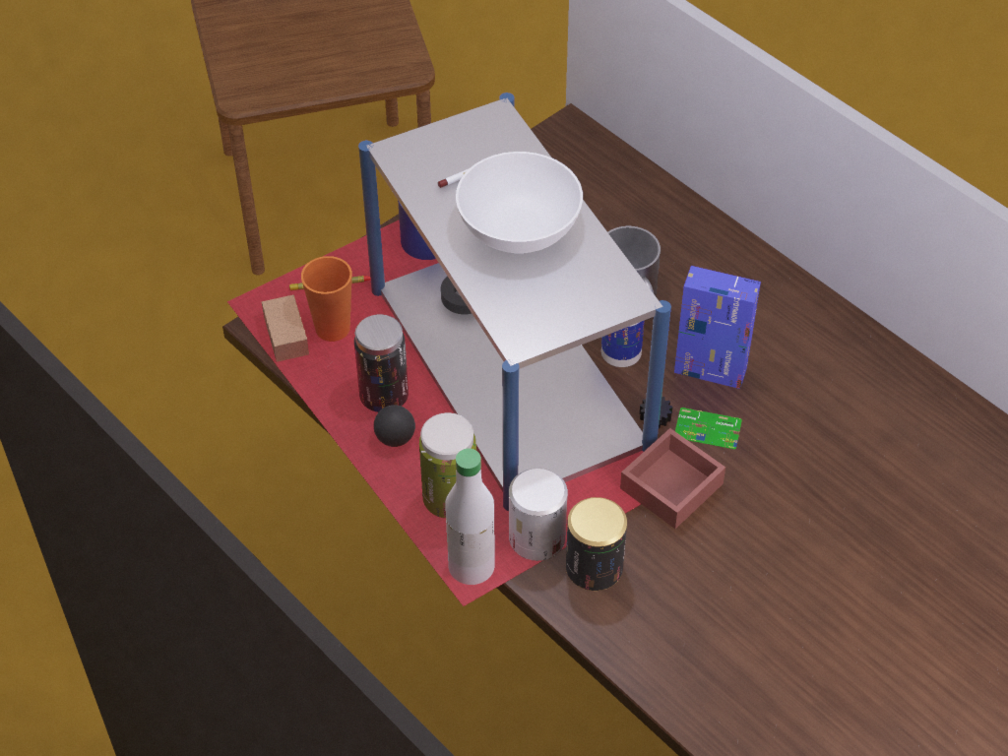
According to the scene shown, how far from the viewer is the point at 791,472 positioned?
2.401 metres

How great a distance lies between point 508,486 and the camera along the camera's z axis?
2318 millimetres

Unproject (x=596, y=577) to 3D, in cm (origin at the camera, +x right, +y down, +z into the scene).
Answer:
(11.6, 25.2, 225.3)

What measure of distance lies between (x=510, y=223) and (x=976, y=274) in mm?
623

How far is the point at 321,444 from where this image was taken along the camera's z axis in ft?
11.616

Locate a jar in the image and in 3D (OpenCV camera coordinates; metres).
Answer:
(381, 362), at (-0.163, -0.020, 2.375)

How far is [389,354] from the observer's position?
237.3cm

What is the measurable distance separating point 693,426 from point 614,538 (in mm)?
306

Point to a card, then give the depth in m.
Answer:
(709, 427), 2.448 m

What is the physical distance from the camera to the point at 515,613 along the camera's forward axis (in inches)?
129.57

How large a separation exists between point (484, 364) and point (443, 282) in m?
0.153

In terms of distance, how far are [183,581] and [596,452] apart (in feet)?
2.043

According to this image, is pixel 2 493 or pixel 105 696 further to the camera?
pixel 2 493

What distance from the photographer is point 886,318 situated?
2551 mm

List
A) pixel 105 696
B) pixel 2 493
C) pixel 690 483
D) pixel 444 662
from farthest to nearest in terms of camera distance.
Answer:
pixel 2 493 > pixel 444 662 > pixel 105 696 > pixel 690 483

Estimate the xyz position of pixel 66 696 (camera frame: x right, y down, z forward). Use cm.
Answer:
(-78.2, 56.9, 318.5)

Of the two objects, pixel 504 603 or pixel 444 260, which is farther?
pixel 504 603

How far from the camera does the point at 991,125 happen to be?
4119 mm

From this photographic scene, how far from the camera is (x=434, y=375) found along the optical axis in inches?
98.09
